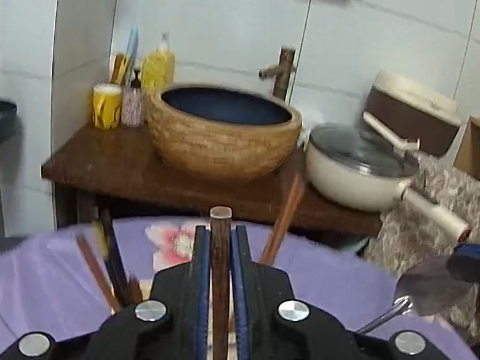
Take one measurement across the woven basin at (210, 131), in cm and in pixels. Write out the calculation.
Actual size ≈ 34.5 cm
Opposite edges: (148, 121), (294, 146)
Size in pixels = √((294 − 148)² + (146 − 121)²) = 148 px
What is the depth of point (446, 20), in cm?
106.4
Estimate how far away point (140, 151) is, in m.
0.949
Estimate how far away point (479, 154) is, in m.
1.192
